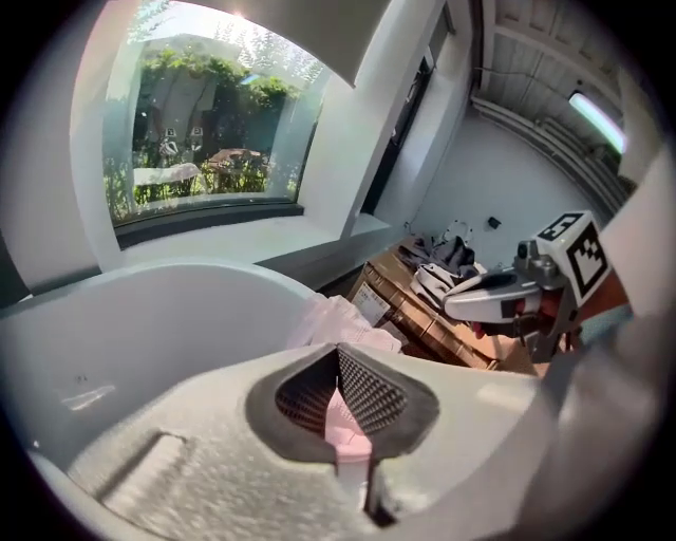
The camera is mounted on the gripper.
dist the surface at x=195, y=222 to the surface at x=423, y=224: 300.0cm
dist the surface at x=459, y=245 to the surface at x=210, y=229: 92.9cm
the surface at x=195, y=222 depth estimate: 47.8cm
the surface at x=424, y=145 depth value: 105.4cm
